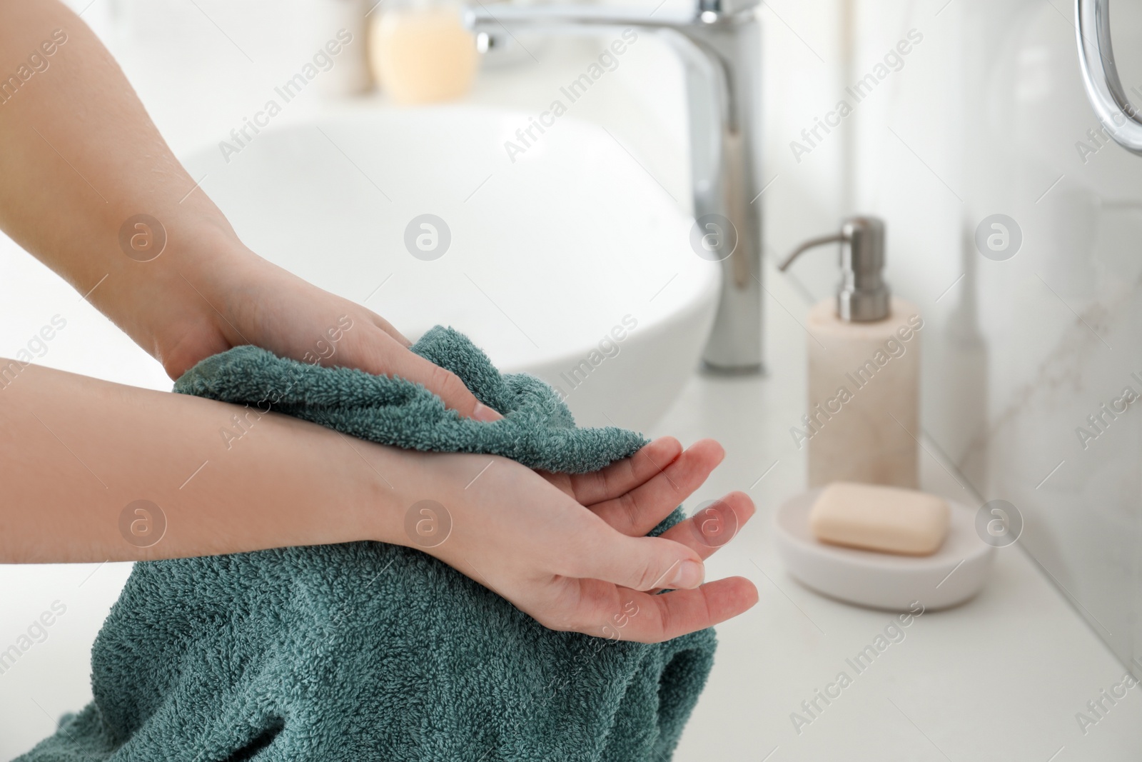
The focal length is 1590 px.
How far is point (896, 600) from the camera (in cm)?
88.4
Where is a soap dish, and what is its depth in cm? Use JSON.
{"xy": [885, 569], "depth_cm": 87.4}
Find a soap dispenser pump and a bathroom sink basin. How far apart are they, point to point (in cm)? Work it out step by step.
Soap dispenser pump: pixel (860, 369), depth ≈ 96.4 cm
Bathroom sink basin: pixel (485, 243), depth ≈ 127.8 cm
Difference across the image ≈ 26.6 cm
Depth difference = 127.8 − 96.4 = 31.4 cm
Total distance = √(difference across the image² + depth difference²) = √(26.6² + 31.4²) = 41.2 cm
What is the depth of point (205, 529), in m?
0.641
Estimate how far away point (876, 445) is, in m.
0.976
